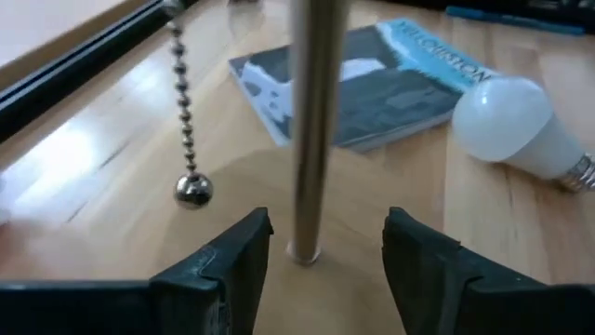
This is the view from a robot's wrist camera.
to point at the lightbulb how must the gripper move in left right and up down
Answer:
Right by 13 centimeters / up by 1 centimeter.
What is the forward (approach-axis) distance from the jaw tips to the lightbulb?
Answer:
9 centimeters.
